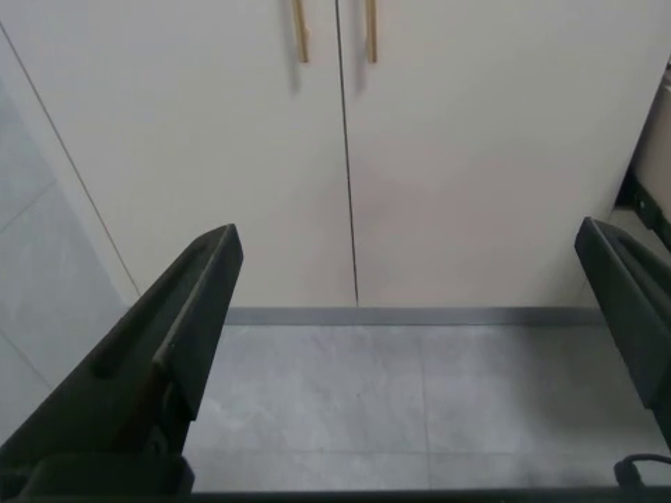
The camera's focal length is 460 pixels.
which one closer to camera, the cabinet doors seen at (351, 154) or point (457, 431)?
The cabinet doors seen at (351, 154).
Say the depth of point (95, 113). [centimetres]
About 64.4 centimeters.
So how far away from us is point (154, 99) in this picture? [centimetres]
About 62.3 centimeters.
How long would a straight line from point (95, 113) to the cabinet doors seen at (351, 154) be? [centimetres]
About 34.7 centimeters.
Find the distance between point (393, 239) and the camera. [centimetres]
About 75.2 centimeters.
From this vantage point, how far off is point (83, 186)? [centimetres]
About 72.5 centimeters.
